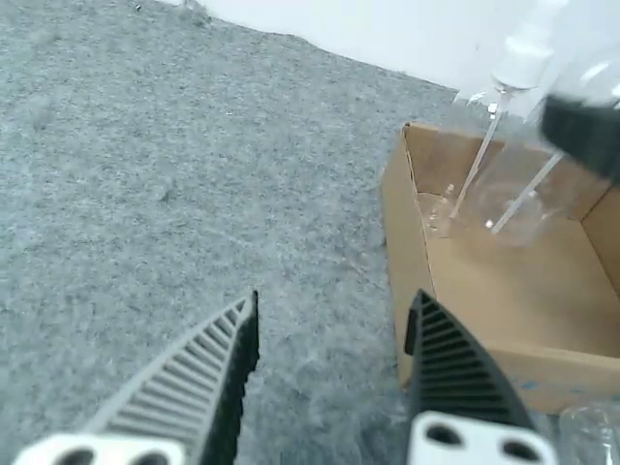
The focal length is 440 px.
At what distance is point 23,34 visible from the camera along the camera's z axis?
0.397m

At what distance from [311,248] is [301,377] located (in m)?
0.092

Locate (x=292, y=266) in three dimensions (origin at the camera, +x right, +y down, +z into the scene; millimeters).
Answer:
(-11, 19, 284)

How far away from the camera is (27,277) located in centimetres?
24.8

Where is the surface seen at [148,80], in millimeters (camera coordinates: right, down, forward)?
(-139, -136, 382)

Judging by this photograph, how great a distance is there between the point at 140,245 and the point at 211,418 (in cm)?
21.2

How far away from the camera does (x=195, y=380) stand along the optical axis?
0.092 m

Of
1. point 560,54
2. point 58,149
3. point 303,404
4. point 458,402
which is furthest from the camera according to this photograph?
point 560,54

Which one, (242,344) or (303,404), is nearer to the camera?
(242,344)

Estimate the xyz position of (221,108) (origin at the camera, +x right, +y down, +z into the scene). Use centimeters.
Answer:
(-7.5, -11.1, 37.6)

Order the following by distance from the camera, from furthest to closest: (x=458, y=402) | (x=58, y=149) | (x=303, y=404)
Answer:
1. (x=58, y=149)
2. (x=303, y=404)
3. (x=458, y=402)

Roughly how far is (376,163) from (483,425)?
0.984 ft

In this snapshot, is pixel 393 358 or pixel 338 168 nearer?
pixel 393 358

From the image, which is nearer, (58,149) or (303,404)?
(303,404)

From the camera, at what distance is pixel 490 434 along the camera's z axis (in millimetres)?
78

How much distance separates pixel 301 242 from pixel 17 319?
16.9 cm

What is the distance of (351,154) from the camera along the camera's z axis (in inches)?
14.53

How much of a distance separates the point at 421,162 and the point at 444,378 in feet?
0.772

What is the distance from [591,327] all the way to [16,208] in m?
0.377

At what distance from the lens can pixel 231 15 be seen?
507 millimetres

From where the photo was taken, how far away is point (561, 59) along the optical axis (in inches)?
18.54

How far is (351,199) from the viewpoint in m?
0.333

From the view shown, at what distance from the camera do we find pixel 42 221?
27.4 centimetres
